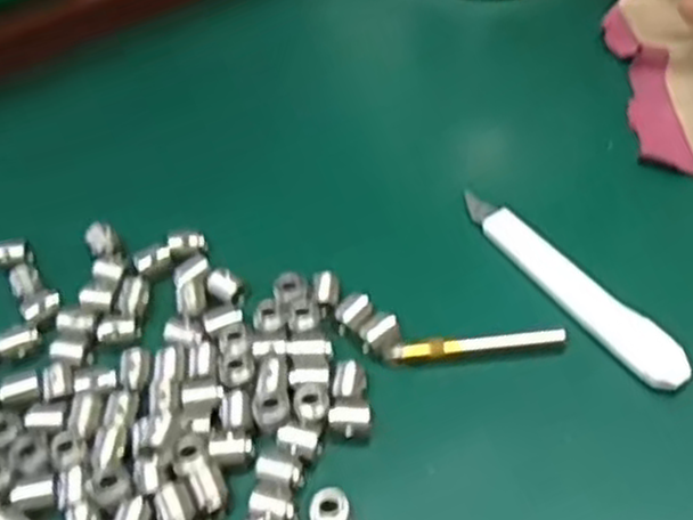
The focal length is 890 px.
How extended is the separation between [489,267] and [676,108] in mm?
157

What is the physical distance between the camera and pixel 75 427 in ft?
1.266

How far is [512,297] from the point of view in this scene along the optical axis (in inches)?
17.57

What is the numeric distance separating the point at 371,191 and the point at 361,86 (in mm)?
92

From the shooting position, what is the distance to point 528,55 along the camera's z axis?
57.8cm

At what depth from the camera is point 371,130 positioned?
1.891 feet

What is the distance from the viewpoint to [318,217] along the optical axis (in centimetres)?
53.4

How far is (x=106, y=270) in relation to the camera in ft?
1.457

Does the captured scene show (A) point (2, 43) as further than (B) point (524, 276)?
Yes

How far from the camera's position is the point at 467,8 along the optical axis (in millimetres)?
613

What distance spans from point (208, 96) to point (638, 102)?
0.274 meters

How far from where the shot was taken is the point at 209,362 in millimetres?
405

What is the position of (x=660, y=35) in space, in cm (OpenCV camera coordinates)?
(19.0, -13.6, 54.4)

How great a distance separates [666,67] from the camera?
53.2cm

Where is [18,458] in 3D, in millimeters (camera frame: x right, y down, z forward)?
(-138, 84, 375)

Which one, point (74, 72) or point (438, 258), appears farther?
point (74, 72)

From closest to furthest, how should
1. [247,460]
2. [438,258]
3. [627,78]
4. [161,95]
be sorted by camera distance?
1. [247,460]
2. [438,258]
3. [627,78]
4. [161,95]

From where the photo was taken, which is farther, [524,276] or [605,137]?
[605,137]

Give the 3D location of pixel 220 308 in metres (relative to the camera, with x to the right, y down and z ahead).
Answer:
(-0.060, 0.023, 0.427)

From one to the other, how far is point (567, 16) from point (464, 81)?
0.259ft

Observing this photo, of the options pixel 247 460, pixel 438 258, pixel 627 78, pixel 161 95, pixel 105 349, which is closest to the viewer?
pixel 247 460

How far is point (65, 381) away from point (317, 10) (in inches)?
13.53

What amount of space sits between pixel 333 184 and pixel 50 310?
19.5 cm
